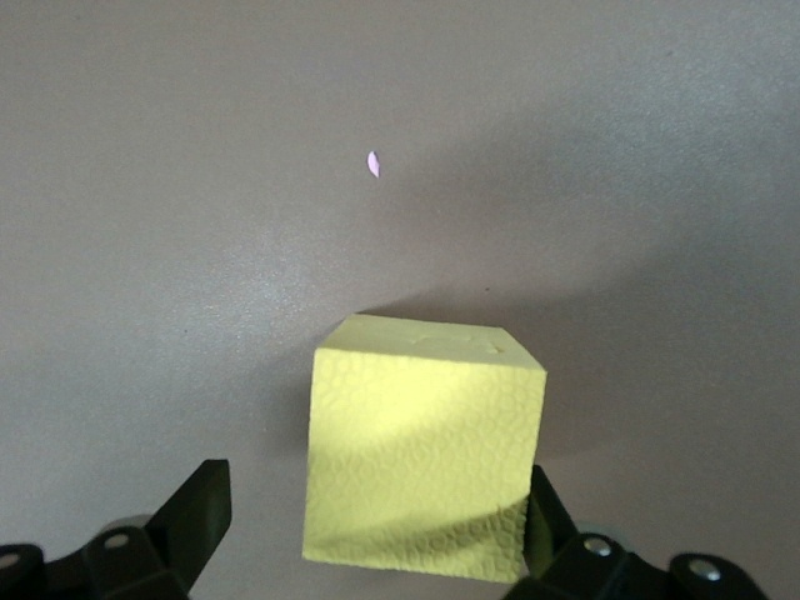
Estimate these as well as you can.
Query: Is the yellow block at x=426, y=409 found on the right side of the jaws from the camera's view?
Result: yes
